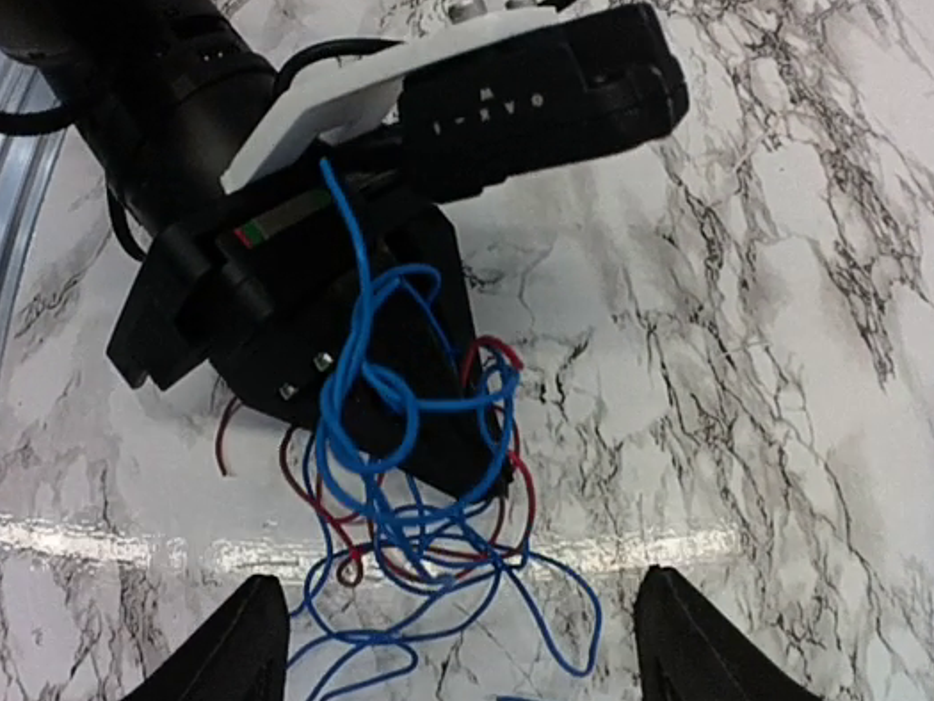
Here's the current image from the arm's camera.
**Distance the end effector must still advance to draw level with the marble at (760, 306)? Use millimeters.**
143 millimeters or so.

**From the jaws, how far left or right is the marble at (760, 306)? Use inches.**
That's 4.8 inches right.

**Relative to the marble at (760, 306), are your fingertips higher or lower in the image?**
In the image, the fingertips appear lower than the marble at (760, 306).

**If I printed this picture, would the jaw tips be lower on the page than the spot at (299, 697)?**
No.

